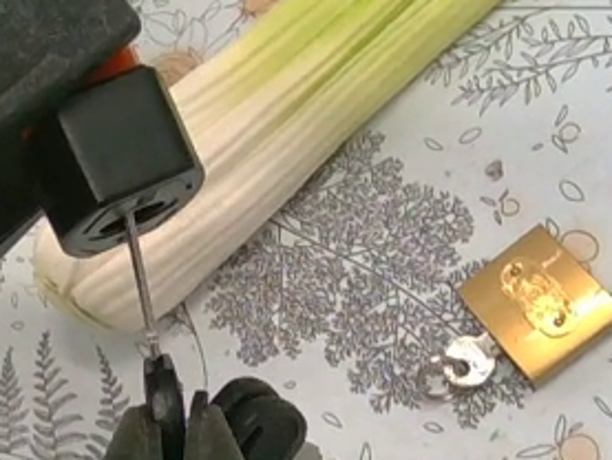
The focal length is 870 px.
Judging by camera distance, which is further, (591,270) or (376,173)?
(376,173)

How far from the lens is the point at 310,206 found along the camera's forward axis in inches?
12.21

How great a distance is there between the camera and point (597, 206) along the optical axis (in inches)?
10.56

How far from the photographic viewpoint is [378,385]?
0.274 meters

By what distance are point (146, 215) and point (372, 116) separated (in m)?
0.192

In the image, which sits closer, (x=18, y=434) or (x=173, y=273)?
(x=173, y=273)

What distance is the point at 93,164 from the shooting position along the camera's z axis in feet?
0.379

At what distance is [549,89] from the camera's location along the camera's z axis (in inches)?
11.39

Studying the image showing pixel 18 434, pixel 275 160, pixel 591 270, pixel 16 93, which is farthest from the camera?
pixel 18 434

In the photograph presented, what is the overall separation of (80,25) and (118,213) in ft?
0.088

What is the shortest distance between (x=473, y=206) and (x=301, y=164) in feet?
0.189

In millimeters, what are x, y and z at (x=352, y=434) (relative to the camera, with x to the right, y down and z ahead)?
(14, 64, 272)

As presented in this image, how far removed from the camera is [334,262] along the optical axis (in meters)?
0.298

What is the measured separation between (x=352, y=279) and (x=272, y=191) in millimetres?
40

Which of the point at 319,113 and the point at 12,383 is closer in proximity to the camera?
the point at 319,113

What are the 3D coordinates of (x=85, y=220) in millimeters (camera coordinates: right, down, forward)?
(-31, -1, 120)

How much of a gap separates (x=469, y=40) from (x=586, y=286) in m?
0.100

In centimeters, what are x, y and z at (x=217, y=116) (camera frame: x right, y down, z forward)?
(-3.0, -3.8, 29.5)

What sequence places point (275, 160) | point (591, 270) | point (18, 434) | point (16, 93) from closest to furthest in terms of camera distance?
point (16, 93), point (591, 270), point (275, 160), point (18, 434)

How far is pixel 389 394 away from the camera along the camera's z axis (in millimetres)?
272

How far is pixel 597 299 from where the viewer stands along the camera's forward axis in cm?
24.8

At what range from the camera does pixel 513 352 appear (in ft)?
0.821

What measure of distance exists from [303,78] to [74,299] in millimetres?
107
